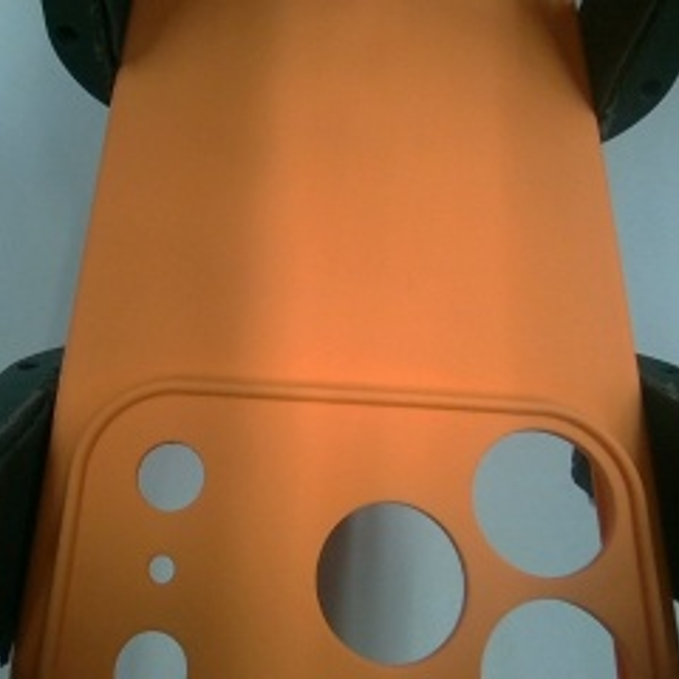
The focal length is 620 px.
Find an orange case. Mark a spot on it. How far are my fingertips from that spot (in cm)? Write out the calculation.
Where the fingertips would meet: at (338, 374), depth ≈ 11.2 cm
Orange case: at (352, 312), depth ≈ 7.2 cm
Forward = object depth − fingertip depth = 7.2 − 11.2 = -4.0 cm
Right of the fingertips ≈ -0.2 cm
Down from the fingertips ≈ -1.0 cm
Straight-line distance = √(forward² + right² + down²) = √((-4.0)² + (-0.2)² + (-1.0)²) = 4.1 cm
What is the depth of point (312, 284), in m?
0.073
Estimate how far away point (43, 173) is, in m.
0.178
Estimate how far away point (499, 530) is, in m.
0.147
